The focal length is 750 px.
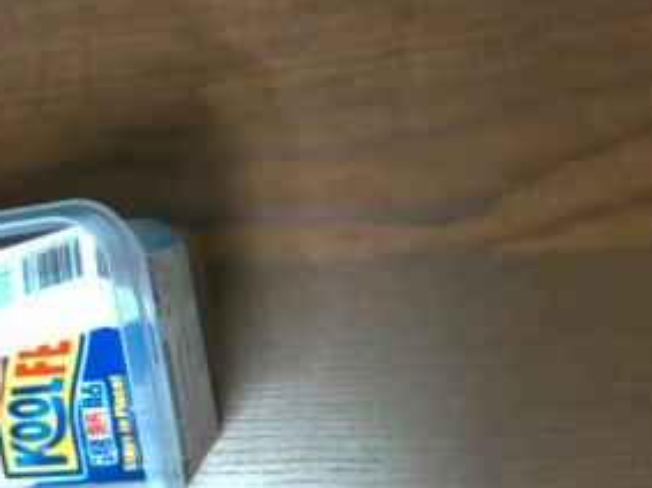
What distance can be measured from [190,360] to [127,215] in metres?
0.07

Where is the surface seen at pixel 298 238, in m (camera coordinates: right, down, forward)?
(-0.013, -0.002, 0.323)

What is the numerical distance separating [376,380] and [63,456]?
0.457 ft

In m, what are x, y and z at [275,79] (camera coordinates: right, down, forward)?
(-0.022, -0.069, 0.318)

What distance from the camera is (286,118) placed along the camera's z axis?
31.9 centimetres

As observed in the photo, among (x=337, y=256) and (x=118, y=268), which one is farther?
(x=337, y=256)

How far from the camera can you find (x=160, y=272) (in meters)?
0.28

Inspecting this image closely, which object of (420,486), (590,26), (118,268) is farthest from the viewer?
(420,486)

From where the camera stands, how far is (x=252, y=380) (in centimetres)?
33.1

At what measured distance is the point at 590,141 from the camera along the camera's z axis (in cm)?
30.7

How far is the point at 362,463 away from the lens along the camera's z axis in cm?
32.9

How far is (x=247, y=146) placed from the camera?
32.3cm

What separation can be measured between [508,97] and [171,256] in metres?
0.15

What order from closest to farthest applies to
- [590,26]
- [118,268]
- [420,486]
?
[118,268]
[590,26]
[420,486]

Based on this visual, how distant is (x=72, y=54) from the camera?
328mm

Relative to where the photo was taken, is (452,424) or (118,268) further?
(452,424)

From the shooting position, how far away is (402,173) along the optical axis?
0.32 meters

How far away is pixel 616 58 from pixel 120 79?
0.663ft

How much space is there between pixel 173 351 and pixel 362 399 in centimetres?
9.2

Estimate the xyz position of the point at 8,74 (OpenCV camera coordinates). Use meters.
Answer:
(-0.146, -0.078, 0.332)

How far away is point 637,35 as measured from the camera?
0.990 feet

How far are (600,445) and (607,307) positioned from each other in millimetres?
57

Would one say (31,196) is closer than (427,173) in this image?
No
